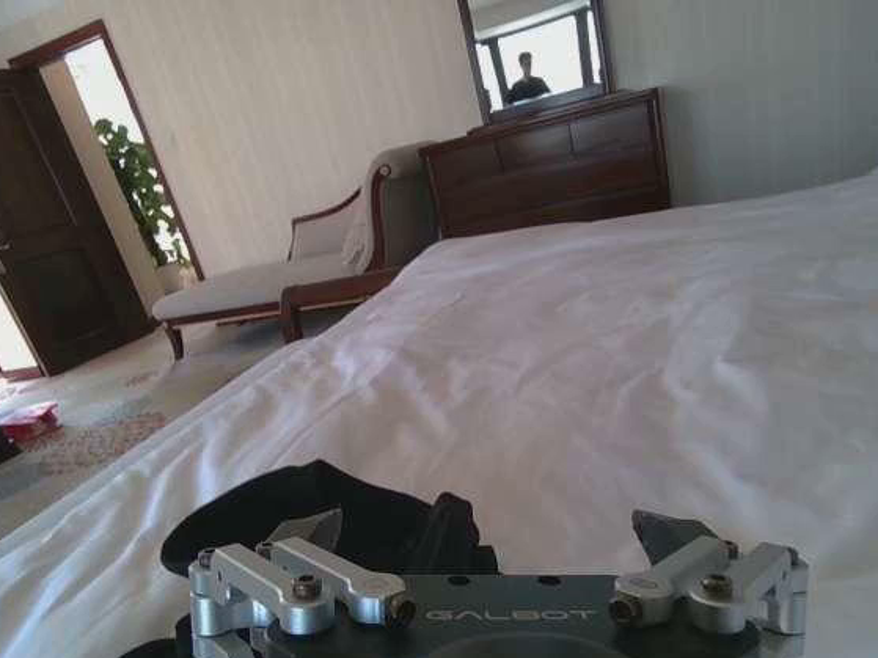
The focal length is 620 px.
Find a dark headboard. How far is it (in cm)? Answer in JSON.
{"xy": [586, 160], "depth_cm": 284.0}
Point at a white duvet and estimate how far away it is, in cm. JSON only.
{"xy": [746, 368], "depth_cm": 59.7}
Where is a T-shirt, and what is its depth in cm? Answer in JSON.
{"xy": [531, 87], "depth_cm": 320.6}
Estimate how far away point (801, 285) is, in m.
0.734
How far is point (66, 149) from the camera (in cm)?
445.7
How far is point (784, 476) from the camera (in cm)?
45.7
